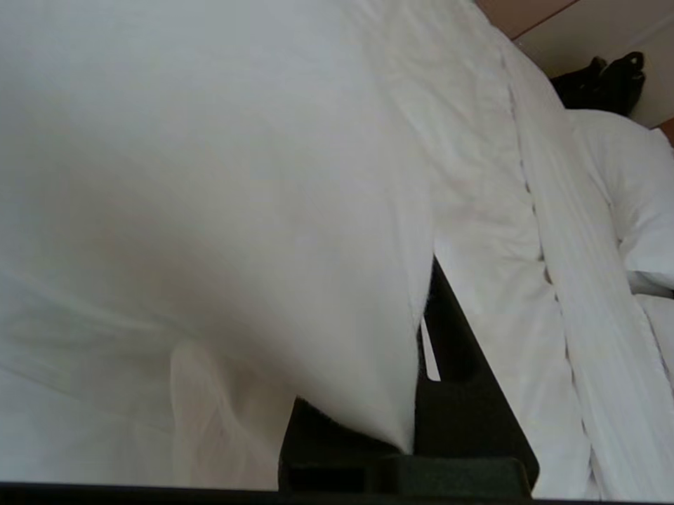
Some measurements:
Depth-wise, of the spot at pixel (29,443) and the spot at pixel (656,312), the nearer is the spot at pixel (29,443).
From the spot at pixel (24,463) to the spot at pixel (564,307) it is 1.00 m.
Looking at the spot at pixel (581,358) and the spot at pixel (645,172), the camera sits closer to the spot at pixel (581,358).
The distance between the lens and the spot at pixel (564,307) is 1.00 m.
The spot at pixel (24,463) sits 0.32 m from the camera.
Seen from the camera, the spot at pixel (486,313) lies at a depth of 0.74 m.
